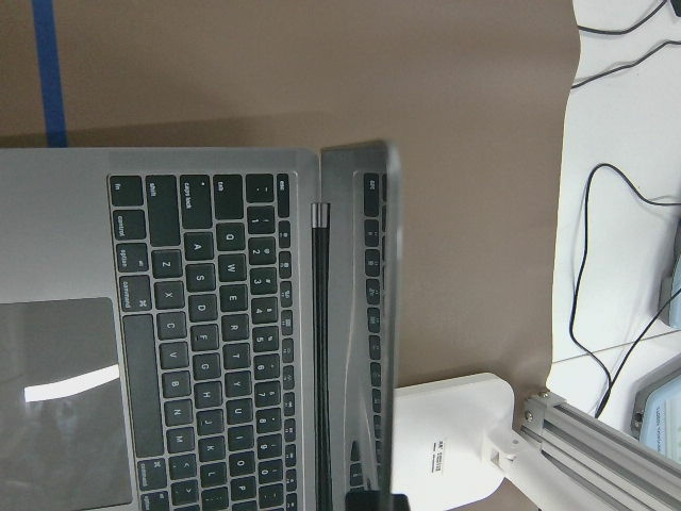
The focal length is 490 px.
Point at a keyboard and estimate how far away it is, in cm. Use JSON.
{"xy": [206, 276], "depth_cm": 31.4}
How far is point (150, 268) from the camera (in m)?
0.301
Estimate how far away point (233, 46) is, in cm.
30.9
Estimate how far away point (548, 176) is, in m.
0.437
